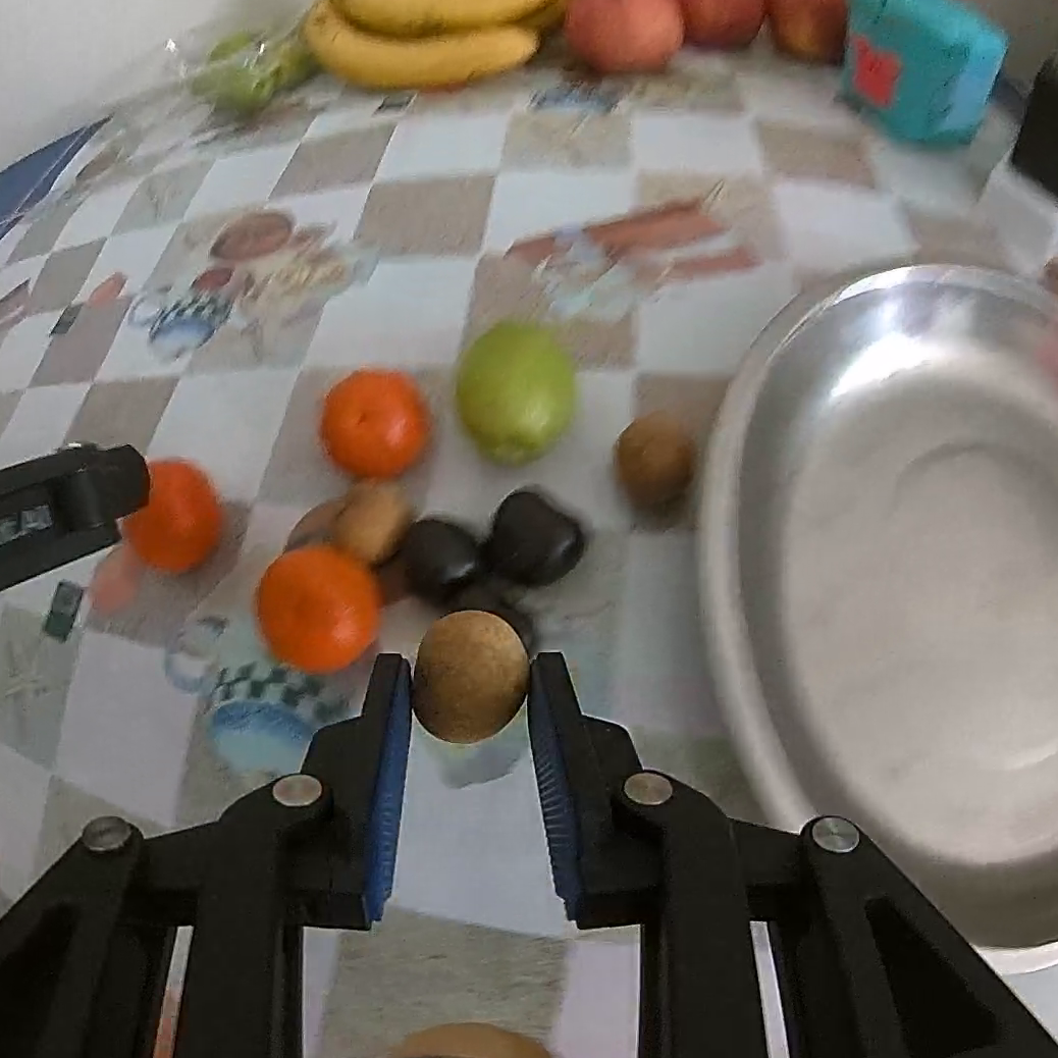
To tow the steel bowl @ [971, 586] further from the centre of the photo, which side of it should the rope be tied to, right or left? right
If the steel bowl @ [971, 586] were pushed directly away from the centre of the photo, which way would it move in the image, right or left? right
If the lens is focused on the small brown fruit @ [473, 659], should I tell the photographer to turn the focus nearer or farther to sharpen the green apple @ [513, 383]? farther
